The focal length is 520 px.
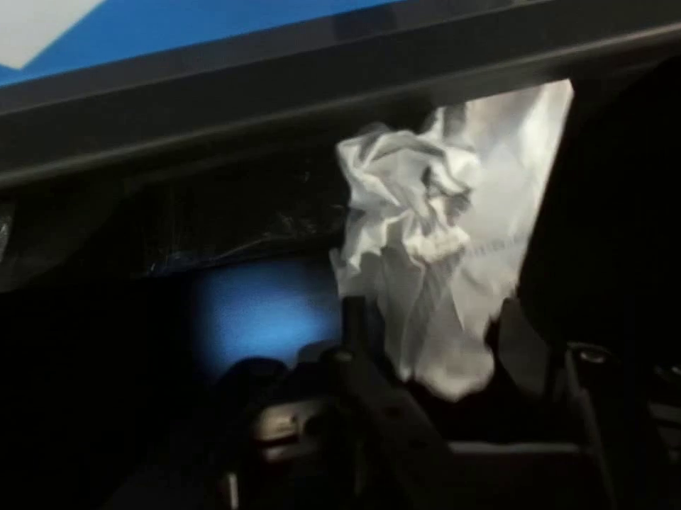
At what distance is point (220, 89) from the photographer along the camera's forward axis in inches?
5.18

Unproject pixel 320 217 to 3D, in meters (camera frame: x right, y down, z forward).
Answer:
(-0.020, -0.038, 0.536)

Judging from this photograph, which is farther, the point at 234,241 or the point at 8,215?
the point at 234,241

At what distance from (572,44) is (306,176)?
417 millimetres

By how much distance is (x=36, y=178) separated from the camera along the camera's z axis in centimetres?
13.7

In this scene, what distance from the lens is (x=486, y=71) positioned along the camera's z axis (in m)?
0.130

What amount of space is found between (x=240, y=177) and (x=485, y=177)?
0.424m

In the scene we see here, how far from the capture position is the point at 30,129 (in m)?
0.133

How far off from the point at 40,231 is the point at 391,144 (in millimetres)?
310

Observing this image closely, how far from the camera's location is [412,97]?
133 mm

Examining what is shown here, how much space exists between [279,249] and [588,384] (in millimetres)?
469

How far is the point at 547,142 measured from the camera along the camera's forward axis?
0.473 feet

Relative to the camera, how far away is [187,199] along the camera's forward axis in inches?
21.18

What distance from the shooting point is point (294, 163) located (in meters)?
0.534

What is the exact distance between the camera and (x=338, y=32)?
13.0 centimetres

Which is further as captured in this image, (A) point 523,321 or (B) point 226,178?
(B) point 226,178

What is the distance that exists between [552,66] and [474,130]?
24mm

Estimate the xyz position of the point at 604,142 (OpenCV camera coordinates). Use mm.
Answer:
(143, -61, 282)

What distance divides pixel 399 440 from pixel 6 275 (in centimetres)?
34.4

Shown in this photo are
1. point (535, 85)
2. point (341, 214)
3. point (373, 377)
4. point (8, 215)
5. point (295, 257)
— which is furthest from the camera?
point (295, 257)

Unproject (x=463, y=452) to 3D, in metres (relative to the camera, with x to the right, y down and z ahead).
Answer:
(0.022, 0.036, 0.094)

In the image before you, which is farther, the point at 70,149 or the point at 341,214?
the point at 341,214

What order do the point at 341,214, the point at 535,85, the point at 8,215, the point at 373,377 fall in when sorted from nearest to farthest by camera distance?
the point at 373,377 < the point at 535,85 < the point at 8,215 < the point at 341,214
